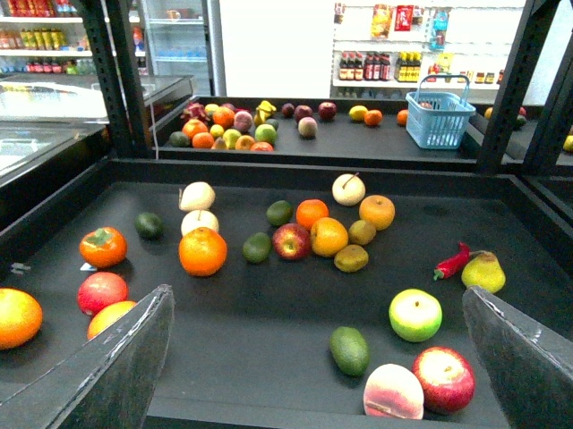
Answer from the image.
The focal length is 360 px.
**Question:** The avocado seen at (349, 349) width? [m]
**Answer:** About 0.057 m.

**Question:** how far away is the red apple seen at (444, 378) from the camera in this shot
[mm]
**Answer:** 467 mm, roughly.

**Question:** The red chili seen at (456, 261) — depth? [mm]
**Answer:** 741 mm, roughly.

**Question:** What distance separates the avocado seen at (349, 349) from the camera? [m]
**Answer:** Roughly 0.527 m.

